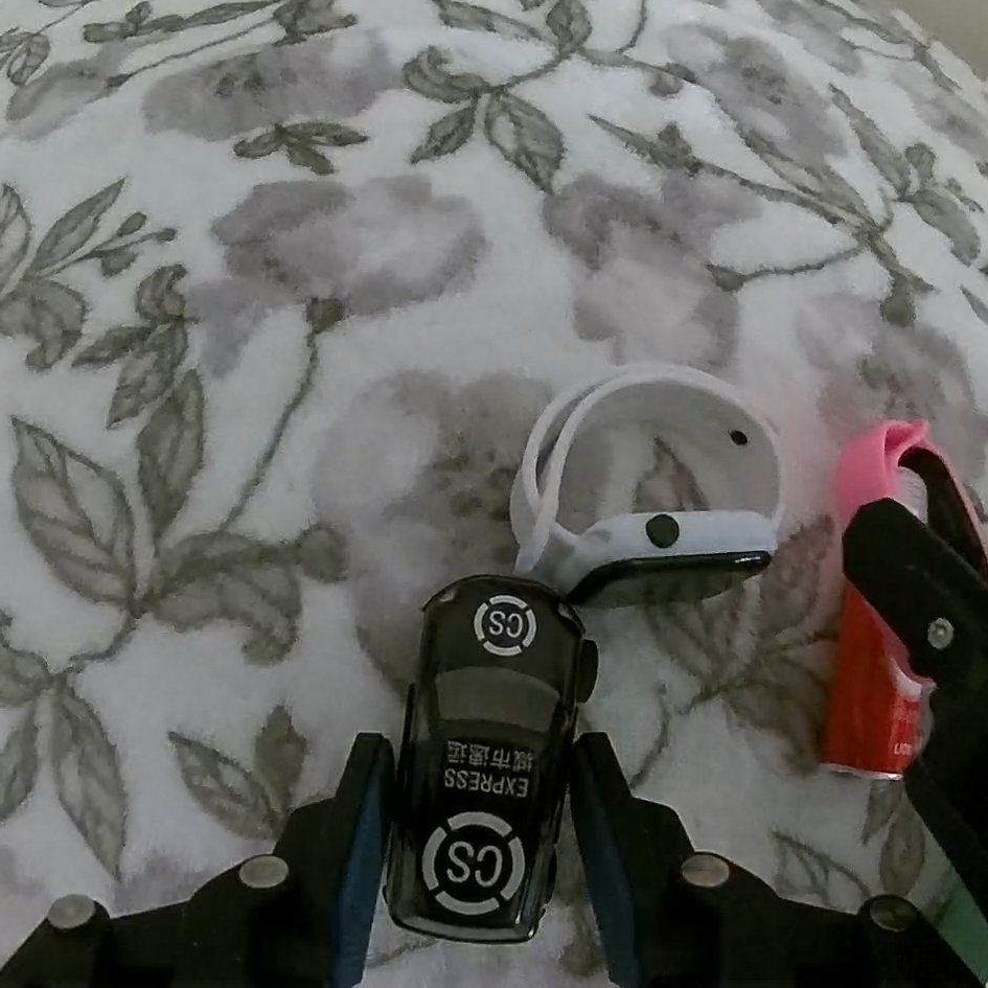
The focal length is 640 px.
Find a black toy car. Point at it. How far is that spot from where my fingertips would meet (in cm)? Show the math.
Where the fingertips would meet: at (473, 755), depth: about 13.1 cm
Black toy car: at (509, 664), depth: about 11.6 cm
Ahead = object depth - fingertip depth = 11.6 - 13.1 = -1.5 cm
Right of the fingertips: about 0.7 cm
Down from the fingertips: about -2.1 cm
Straight-line distance = sqrt(ahead^2 + right^2 + down^2) = sqrt((-1.5)^2 + 0.7^2 + (-2.1)^2) = 2.7 cm
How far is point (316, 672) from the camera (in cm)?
13.0
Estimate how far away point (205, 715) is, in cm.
12.7
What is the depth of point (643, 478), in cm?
14.1
